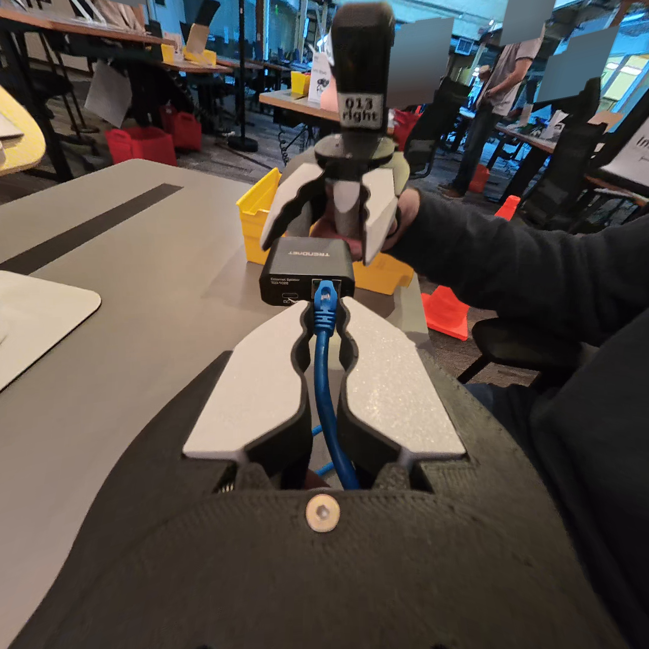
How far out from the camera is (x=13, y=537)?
192 mm

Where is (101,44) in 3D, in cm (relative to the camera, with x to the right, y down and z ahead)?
(-141.4, -177.1, 172.4)

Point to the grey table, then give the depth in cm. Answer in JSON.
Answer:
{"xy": [140, 281], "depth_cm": 40.0}

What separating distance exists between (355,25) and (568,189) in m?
2.523

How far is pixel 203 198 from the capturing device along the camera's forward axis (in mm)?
630

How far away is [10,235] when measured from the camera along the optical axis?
16.52 inches

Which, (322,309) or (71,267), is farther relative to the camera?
(71,267)

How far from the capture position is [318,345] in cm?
12.3

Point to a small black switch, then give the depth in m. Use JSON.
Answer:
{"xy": [307, 272], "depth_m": 0.147}

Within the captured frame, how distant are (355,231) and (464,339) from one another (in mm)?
1448

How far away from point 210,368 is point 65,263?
47.3 centimetres

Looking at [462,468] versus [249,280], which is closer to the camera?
[462,468]

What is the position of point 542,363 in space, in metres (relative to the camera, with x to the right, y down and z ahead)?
(0.259, 0.046, 0.324)

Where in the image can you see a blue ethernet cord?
(325, 368)

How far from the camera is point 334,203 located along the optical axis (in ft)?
0.877

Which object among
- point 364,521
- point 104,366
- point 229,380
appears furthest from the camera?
point 104,366

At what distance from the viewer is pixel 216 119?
3.588m

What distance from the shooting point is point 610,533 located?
8.13 inches

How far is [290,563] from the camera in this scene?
0.141ft

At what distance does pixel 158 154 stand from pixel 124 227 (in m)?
2.455
